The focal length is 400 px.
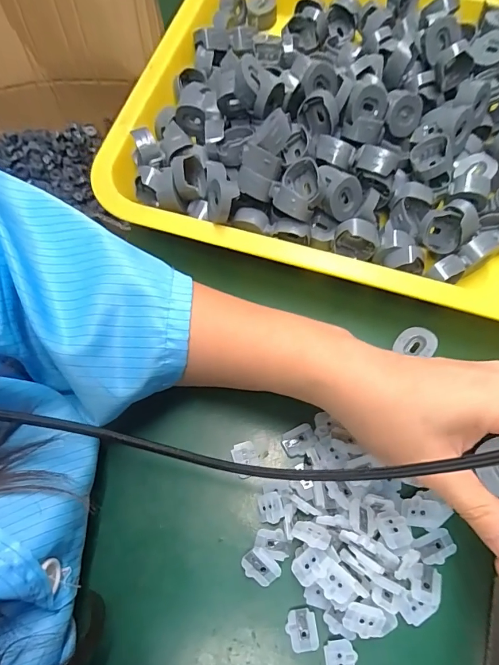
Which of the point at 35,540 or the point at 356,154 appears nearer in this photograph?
the point at 35,540

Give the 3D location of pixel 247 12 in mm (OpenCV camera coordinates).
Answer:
(1, -274, 435)

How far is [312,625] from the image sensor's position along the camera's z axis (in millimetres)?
192

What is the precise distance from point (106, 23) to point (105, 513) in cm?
106.8

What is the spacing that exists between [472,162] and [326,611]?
0.315 meters

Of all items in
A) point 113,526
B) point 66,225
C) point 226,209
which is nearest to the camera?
point 113,526

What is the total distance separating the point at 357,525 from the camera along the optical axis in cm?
19.9

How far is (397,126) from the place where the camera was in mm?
328

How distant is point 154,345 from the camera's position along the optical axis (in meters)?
0.218

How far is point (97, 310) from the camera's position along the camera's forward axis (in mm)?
219

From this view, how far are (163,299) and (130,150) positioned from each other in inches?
6.37

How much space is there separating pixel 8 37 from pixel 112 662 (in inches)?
47.22

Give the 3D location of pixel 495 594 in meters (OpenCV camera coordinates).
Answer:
(0.141, 0.150, 0.196)

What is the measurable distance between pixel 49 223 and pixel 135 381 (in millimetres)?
104

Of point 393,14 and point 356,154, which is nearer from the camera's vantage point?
point 356,154

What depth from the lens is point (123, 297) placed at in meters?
0.223

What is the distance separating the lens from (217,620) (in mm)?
200

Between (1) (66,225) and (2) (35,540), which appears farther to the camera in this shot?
(1) (66,225)

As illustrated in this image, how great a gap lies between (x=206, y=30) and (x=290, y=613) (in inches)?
17.05

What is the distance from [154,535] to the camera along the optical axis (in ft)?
0.734

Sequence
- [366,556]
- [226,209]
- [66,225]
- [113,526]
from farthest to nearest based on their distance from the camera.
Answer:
[226,209] → [66,225] → [113,526] → [366,556]

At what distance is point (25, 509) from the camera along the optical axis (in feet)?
0.587

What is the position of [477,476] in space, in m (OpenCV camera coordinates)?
(0.104, 0.067, 0.168)
